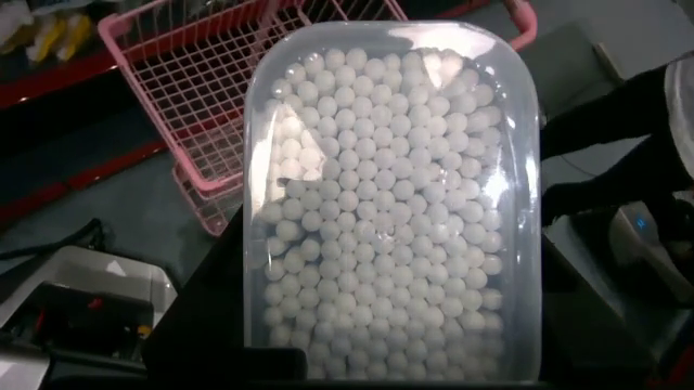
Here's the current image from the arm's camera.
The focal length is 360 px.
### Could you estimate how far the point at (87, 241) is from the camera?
Close to 1081 millimeters.

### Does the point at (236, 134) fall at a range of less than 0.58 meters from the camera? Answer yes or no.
no

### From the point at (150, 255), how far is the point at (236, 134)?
Somewhere around 486 millimeters.

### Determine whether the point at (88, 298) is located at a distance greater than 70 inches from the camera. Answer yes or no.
no

